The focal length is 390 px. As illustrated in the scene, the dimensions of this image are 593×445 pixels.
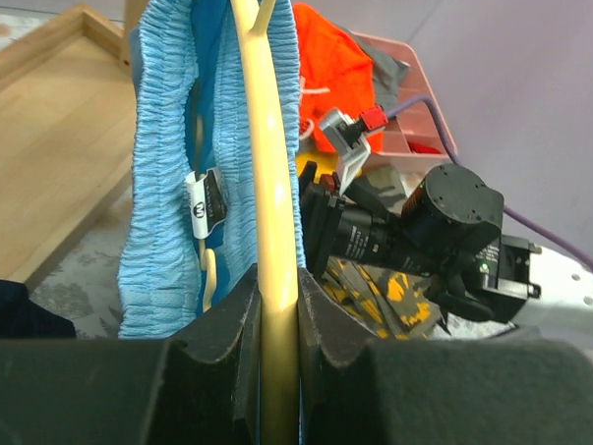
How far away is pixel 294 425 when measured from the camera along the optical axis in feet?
0.333

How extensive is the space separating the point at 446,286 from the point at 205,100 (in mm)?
271

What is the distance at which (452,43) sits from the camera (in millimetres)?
901

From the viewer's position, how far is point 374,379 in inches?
1.33

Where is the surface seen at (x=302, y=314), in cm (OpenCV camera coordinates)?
(0.1, 2.3, 9.8)

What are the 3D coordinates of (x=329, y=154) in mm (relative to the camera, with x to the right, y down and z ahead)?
(64, -131, 754)

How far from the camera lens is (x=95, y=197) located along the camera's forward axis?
0.484 m

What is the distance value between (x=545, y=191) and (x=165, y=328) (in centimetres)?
81.6

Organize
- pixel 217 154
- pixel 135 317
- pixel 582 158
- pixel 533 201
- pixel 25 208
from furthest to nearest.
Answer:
1. pixel 533 201
2. pixel 582 158
3. pixel 25 208
4. pixel 217 154
5. pixel 135 317

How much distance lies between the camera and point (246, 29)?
13.9cm

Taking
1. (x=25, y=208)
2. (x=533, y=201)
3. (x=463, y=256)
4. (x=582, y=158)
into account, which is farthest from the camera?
(x=533, y=201)

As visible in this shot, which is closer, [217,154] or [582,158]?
[217,154]

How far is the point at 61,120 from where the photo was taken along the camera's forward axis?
55.3 cm

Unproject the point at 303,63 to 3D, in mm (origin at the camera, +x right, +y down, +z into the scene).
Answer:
(12, -287, 699)

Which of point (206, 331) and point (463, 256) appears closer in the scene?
point (206, 331)

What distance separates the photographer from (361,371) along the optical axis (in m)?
0.038

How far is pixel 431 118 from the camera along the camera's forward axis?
0.862 metres

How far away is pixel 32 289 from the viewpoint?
0.449 m

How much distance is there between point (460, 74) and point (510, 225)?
361mm

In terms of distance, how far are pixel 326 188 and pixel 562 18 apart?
0.689 m

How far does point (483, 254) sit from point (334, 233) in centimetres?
14.2

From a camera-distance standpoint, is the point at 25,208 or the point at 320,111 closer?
the point at 25,208

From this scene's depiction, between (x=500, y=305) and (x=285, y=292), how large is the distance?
31.2 centimetres
